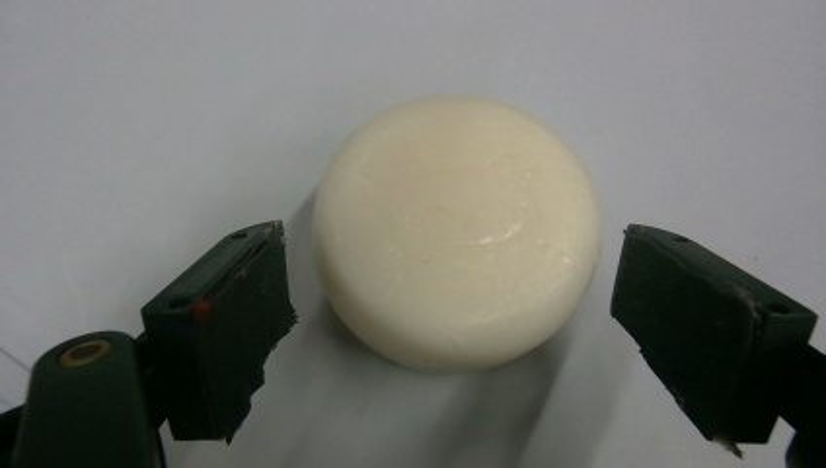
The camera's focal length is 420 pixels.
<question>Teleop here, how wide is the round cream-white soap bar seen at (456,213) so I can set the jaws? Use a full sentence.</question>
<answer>Edge to edge, the round cream-white soap bar seen at (456,213) spans 64mm.</answer>
